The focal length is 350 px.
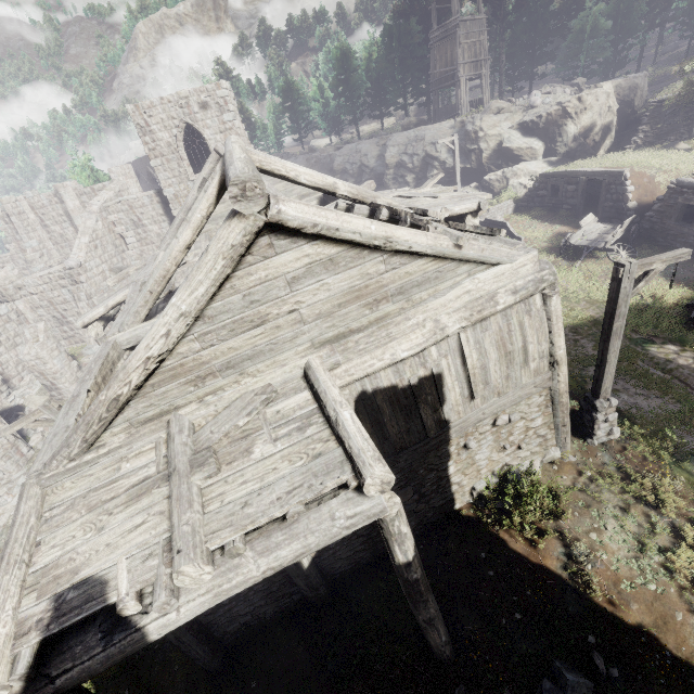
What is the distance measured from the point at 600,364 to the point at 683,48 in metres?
67.4

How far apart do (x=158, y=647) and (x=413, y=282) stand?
35.0ft

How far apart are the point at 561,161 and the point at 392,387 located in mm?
26838

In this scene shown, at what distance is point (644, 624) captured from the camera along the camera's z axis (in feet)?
20.7

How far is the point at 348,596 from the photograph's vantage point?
8016 millimetres

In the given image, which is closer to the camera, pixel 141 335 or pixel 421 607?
pixel 421 607

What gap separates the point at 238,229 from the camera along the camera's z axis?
4.15 metres

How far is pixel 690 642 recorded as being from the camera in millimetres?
6008

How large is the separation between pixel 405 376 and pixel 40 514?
19.2ft

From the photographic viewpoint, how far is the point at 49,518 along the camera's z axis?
4754mm

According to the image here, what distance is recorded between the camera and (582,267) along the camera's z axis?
15656mm

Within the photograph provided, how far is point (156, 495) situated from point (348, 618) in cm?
577

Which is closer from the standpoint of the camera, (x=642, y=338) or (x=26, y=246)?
(x=642, y=338)

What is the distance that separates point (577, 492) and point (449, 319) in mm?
5808

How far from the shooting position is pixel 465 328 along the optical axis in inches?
251

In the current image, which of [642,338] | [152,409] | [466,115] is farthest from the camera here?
[466,115]

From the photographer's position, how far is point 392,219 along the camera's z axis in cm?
709

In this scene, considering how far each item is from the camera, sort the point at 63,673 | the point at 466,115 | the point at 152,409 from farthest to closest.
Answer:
1. the point at 466,115
2. the point at 152,409
3. the point at 63,673

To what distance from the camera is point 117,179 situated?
26.9 meters

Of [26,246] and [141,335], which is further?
[26,246]

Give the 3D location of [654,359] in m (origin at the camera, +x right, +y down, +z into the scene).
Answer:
(9.59, 0.39, 10.82)

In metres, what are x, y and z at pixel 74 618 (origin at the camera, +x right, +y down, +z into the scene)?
(-2.96, 2.95, 3.77)

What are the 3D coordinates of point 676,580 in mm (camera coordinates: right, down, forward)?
(6328, 4493, 6672)
